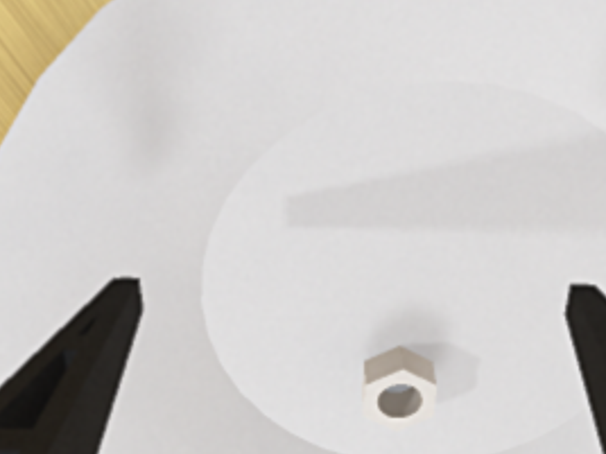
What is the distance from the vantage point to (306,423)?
6.24 inches

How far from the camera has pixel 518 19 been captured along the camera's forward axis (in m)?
0.109

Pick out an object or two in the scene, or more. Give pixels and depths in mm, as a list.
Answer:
- nut (403,400): 152 mm
- plate (444,220): 134 mm

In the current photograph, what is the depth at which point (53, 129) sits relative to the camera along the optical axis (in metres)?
0.112

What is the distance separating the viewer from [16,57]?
0.125 metres

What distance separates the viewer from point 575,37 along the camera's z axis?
0.111 meters
